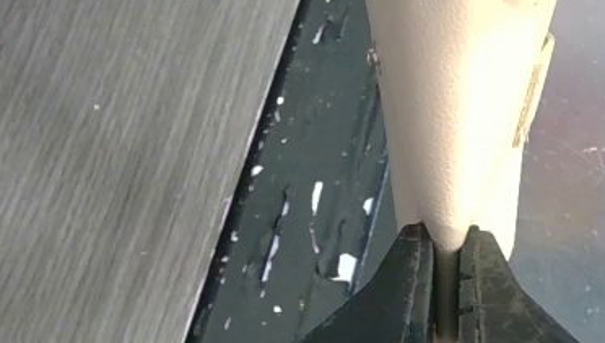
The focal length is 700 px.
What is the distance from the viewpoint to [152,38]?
0.893 feet

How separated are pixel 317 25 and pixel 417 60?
0.653ft

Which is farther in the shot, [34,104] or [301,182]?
[301,182]

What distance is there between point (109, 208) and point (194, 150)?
0.121 feet

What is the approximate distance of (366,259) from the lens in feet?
1.037

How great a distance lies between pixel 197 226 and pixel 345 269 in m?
0.070

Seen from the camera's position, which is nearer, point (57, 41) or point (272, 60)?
point (57, 41)

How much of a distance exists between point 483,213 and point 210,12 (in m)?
0.181

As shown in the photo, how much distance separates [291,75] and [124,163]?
7.8cm

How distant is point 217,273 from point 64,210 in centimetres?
5.9

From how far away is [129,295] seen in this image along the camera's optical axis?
0.263 meters

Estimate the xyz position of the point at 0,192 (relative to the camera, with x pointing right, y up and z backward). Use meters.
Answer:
(-0.092, -0.006, -0.244)

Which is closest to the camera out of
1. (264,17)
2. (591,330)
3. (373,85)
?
(264,17)

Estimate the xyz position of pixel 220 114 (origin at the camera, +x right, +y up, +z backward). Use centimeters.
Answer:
(-3.0, 2.2, -28.5)

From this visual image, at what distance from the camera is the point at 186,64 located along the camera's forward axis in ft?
0.914

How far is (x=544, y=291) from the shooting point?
1.234ft

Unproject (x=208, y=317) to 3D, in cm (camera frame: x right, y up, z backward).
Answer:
(-3.3, -5.5, -27.7)

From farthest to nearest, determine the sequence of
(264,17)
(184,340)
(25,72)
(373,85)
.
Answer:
(373,85)
(264,17)
(184,340)
(25,72)

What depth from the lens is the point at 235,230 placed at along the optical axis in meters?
0.285

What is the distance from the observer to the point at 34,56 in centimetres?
25.1

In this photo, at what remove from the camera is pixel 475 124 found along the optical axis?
0.120 meters

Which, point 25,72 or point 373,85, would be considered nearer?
point 25,72

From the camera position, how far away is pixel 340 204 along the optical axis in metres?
0.311
